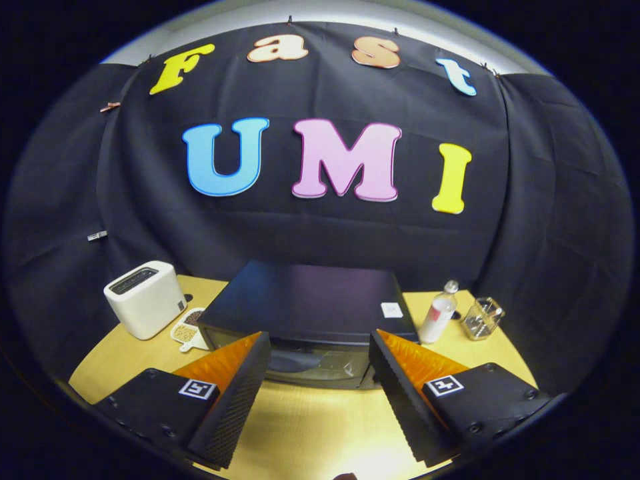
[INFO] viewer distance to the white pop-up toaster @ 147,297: 0.382 m.
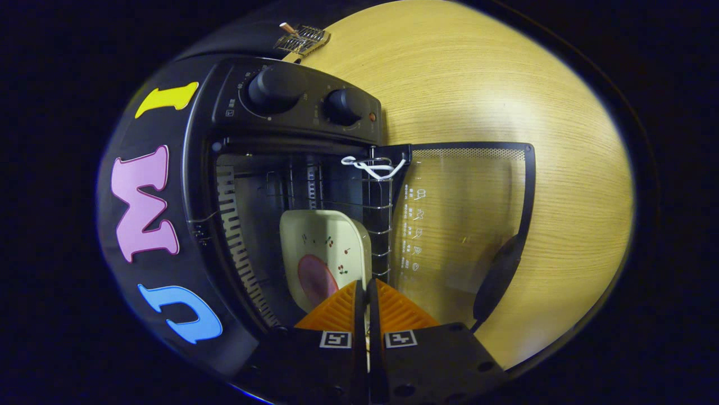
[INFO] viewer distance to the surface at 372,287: 0.131 m.
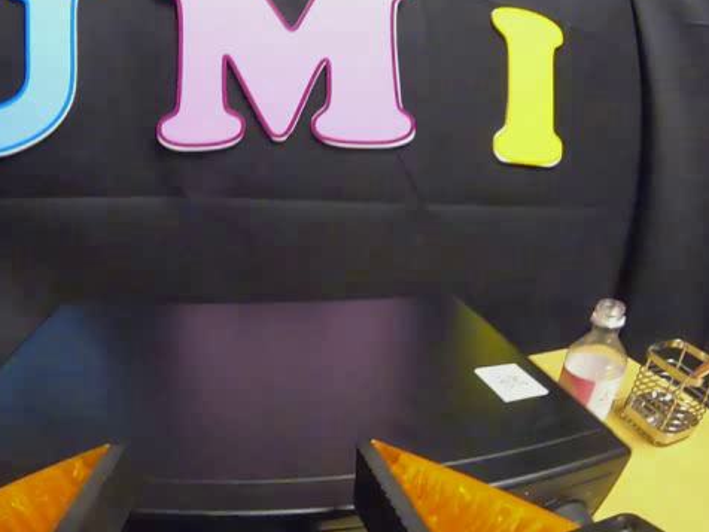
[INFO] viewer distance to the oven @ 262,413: 0.217 m.
